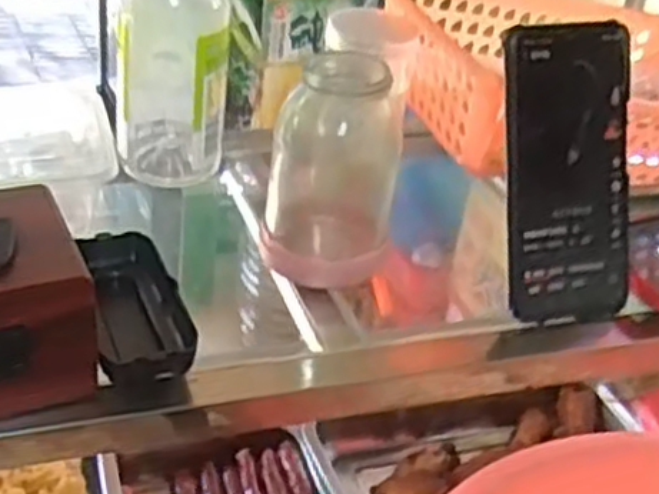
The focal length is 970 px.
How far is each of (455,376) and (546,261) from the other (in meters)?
0.22

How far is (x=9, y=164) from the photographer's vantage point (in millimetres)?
581

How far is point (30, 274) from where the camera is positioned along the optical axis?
0.43 meters

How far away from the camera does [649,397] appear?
1.71 meters

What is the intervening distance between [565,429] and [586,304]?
435 millimetres

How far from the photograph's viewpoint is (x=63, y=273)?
1.440 feet

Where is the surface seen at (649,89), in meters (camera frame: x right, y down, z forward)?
(0.254, -0.126, 0.810)

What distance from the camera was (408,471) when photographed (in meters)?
0.90

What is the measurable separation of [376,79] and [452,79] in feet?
0.24

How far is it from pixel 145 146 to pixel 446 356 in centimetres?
28.3

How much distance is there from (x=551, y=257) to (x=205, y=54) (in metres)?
0.24

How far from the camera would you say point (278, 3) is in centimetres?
200.2

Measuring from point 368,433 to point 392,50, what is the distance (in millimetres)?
456

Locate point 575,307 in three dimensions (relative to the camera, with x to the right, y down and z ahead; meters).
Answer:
(0.140, 0.035, 0.574)

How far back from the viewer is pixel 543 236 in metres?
0.56

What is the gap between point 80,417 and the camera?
0.48 metres

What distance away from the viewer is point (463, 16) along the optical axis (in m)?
0.73

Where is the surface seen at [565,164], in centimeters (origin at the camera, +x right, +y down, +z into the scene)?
(12.9, -4.5, 55.5)
